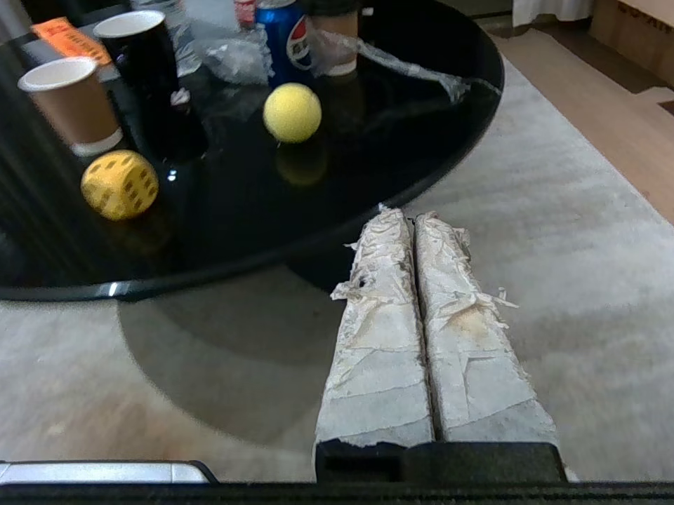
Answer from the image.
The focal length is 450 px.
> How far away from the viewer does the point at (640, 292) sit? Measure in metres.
0.843 m, roughly.
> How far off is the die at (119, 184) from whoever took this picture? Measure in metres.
Depth: 0.457 m.
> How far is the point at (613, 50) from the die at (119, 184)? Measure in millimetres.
About 1752 mm.
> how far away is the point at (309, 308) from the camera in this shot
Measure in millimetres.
About 915 mm from the camera.
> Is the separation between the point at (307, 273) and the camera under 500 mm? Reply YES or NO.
NO.
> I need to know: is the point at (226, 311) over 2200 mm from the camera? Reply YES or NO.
NO.
